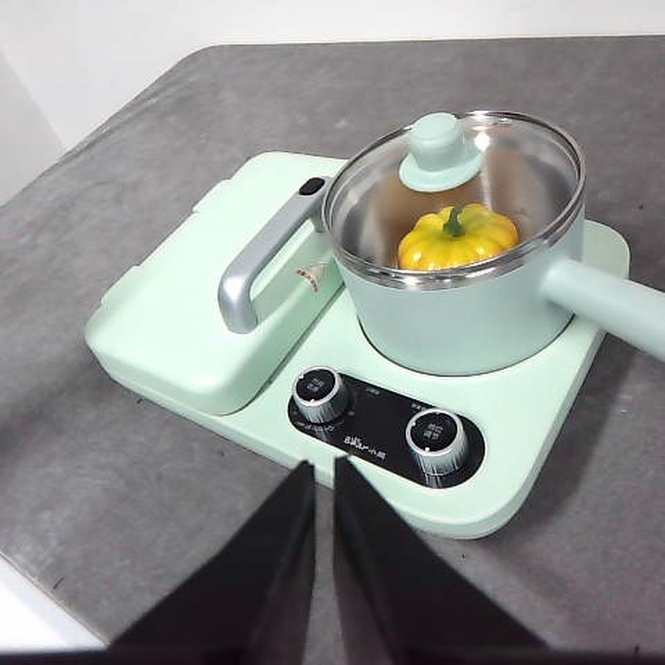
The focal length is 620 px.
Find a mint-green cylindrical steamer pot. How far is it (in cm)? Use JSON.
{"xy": [478, 317], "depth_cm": 35.4}
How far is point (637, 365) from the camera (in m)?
0.426
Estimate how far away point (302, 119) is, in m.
0.798
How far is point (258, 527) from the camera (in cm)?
9.3
